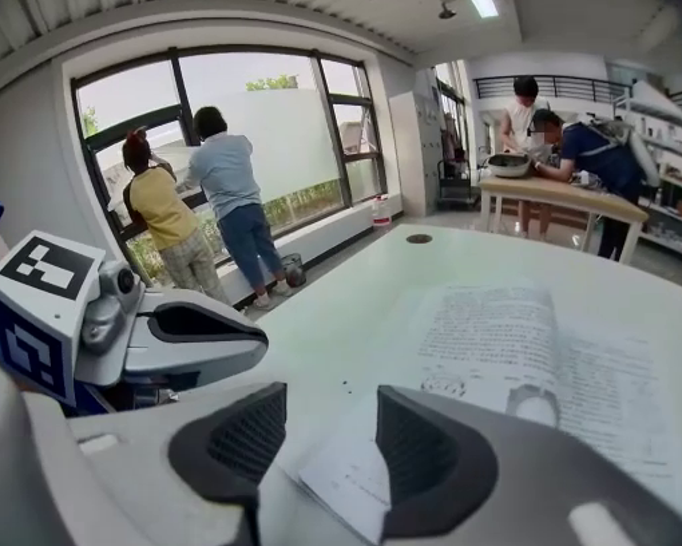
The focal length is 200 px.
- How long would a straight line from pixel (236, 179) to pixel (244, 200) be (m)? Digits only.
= 0.15
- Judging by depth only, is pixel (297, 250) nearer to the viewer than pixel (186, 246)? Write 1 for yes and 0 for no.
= 0
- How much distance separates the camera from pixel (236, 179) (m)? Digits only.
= 1.24
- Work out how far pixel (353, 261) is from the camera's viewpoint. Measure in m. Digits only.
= 0.40
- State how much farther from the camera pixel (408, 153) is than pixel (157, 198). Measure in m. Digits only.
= 1.90
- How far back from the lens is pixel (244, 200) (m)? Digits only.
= 1.31
